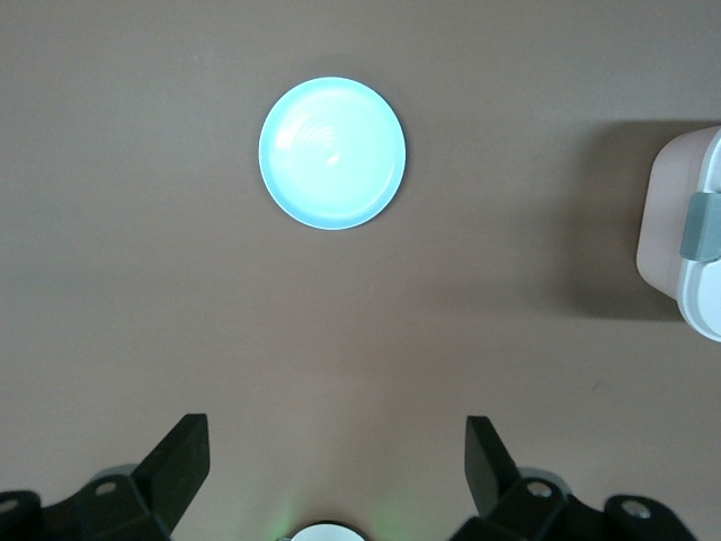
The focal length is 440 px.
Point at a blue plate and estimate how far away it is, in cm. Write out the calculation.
Location: (331, 149)
Endpoints: (332, 77), (332, 229)
Size in the image = 229 - 77 = 152 px
Physical size ≈ 18.5 cm
Depth = focal length × physical size / size in the image = 440 × 18.5 / 152 = 53.6 cm
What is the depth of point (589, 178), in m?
0.552
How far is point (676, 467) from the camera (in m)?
0.644
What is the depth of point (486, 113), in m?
0.540
